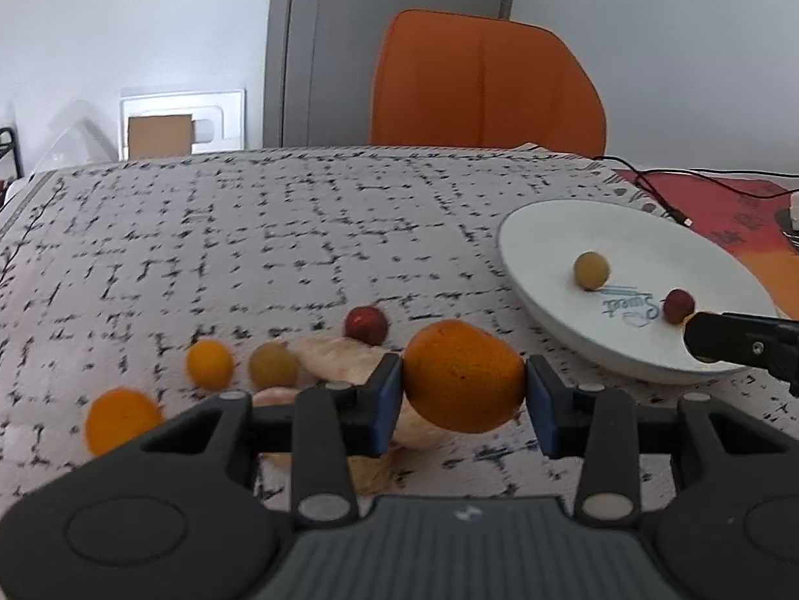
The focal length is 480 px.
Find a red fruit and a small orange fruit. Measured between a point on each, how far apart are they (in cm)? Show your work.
Red fruit: pixel (366, 326), depth ≈ 24.6 cm
Small orange fruit: pixel (210, 365), depth ≈ 20.3 cm
Offset across the image ≈ 7.2 cm
Depth offset = 24.6 - 20.3 = 4.3 cm
Distance = √(offset across the image² + depth offset²) = √(7.2² + 4.3²) = 8.4 cm
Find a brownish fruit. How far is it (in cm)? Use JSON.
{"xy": [272, 365], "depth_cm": 20.8}
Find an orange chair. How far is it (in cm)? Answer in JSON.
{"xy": [485, 80], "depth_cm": 84.7}
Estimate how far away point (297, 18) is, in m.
1.427
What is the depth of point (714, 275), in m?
0.347
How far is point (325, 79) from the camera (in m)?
1.580
